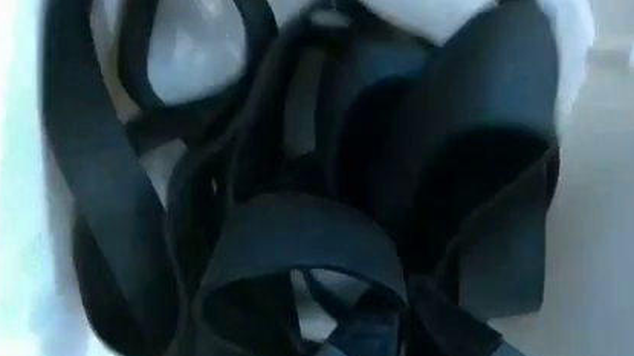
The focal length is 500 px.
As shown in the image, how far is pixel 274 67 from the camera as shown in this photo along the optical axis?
0.427 ft

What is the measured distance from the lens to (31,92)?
0.106 metres

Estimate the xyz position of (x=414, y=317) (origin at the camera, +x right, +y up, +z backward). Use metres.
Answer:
(0.017, -0.024, -0.083)

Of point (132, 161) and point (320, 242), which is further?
point (132, 161)

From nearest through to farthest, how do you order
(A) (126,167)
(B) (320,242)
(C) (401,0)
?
1. (B) (320,242)
2. (A) (126,167)
3. (C) (401,0)

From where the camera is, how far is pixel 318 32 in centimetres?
13.3

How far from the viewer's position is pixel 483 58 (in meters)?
0.105

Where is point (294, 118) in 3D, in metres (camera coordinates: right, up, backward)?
(-0.006, 0.016, -0.138)

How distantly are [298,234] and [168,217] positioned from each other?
3.9cm

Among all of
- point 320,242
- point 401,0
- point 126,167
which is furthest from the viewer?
point 401,0

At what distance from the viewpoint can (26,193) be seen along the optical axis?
0.351 ft

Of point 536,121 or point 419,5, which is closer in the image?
point 536,121

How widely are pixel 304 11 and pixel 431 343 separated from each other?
0.094 meters

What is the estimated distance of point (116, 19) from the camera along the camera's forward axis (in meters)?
0.132

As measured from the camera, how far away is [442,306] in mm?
84

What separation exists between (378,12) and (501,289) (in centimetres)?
8.0

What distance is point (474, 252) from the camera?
0.349 feet

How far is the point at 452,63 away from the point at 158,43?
0.077m

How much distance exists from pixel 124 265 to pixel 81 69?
0.143ft

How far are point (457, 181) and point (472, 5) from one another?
0.061 m

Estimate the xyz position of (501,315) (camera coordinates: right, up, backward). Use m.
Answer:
(0.043, -0.032, -0.110)

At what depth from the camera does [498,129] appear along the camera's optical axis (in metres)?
0.097
